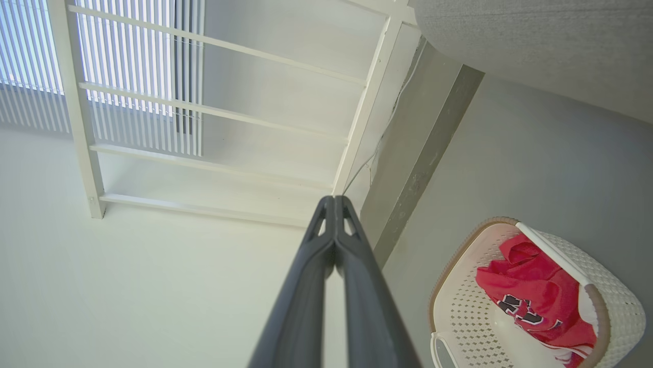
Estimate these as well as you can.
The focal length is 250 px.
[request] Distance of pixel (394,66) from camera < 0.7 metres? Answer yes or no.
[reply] No.
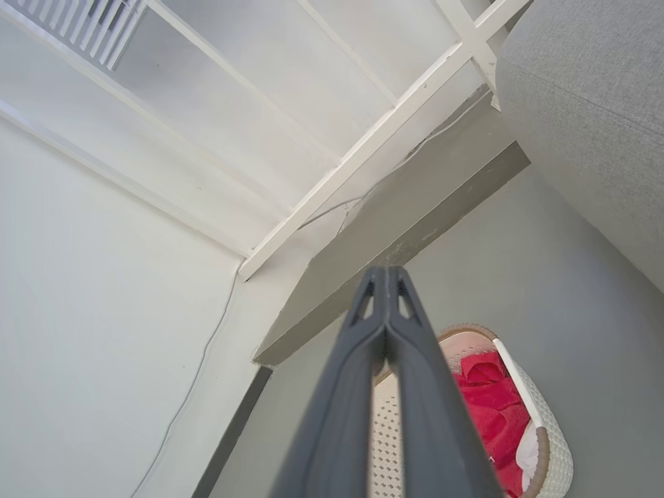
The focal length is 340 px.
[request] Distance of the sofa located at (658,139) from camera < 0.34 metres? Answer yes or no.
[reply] Yes.
